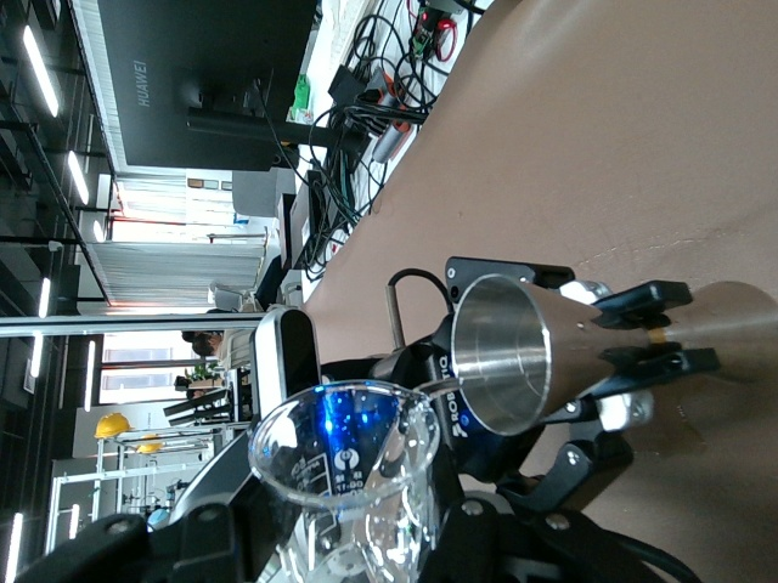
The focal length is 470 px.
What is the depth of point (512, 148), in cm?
49.3
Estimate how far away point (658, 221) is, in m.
0.338
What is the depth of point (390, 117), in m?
0.710
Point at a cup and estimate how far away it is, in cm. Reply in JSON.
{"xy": [344, 450], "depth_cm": 15.4}
